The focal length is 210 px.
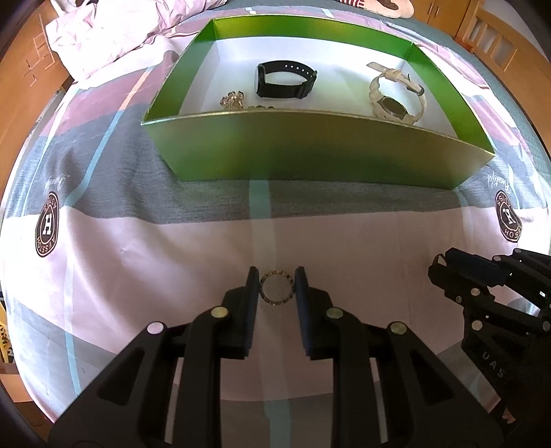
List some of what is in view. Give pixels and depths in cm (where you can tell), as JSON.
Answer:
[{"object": "black watch", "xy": [284, 80], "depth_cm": 20.9}, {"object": "cream watch", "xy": [396, 94], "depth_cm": 21.4}, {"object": "green box", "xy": [310, 151], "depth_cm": 13.0}, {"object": "beaded gold ring", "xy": [276, 287]}, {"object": "small chain", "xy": [234, 100]}]

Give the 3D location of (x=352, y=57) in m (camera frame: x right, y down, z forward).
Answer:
(0.107, -0.223, 0.215)

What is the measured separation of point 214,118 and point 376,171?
122mm

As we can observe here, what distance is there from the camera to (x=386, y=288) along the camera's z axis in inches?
5.37

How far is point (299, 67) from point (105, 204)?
0.254m

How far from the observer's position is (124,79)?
0.237 metres

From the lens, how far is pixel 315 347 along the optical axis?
0.065 metres

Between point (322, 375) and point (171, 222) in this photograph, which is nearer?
point (322, 375)

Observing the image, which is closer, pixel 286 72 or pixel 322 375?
pixel 322 375

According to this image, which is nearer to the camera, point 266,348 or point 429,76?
point 266,348

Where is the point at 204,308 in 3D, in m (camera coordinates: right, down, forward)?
(-0.049, 0.061, 0.130)

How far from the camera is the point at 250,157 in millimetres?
136

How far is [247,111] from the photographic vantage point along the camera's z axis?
0.098 metres

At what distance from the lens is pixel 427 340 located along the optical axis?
0.392 ft

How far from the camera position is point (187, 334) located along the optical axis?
0.225ft

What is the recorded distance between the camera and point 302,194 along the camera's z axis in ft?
0.525

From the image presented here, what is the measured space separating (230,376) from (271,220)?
0.117 m

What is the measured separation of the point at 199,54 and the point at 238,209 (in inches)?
6.69
